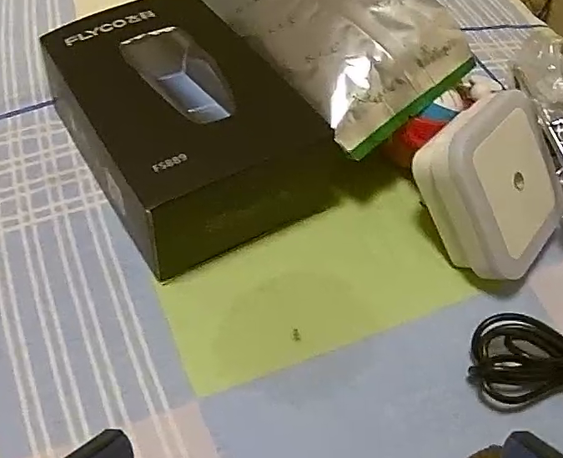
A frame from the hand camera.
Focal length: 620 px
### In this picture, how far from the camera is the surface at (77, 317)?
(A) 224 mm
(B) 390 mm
A

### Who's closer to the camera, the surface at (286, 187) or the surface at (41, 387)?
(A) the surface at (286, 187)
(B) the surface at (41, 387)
B

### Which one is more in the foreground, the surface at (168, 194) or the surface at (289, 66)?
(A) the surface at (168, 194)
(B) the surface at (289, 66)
A

